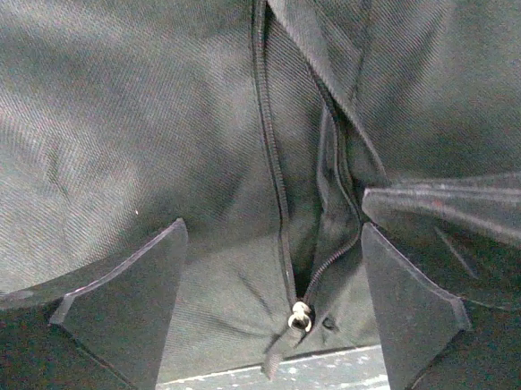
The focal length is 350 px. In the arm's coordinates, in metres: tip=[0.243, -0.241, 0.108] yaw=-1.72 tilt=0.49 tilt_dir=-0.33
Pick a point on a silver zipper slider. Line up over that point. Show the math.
Silver zipper slider: pixel (299, 320)
Going straight down, the gripper lands at: (272, 220)
Error right in the picture ≈ 0.013 m
Error up in the picture ≈ -0.062 m
Picture right, in the arm's axes = (cos(yaw), sin(yaw)) = (cos(-1.72), sin(-1.72)) = (-0.149, -0.989)
Picture up, in the arm's axes = (-sin(yaw), cos(yaw)) = (0.989, -0.149)
Move = error right * picture right + error up * picture up = 0.013 * (-0.149, -0.989) + (-0.062) * (0.989, -0.149) = (-0.063, -0.004) m
New position = tip + move = (0.243, -0.241) + (-0.063, -0.004) = (0.180, -0.245) m
Length of the move = sqrt((-0.063)^2 + (-0.004)^2) = 0.063 m
Already lined up (within 0.02 m)? 0.063 >= 0.02, so no
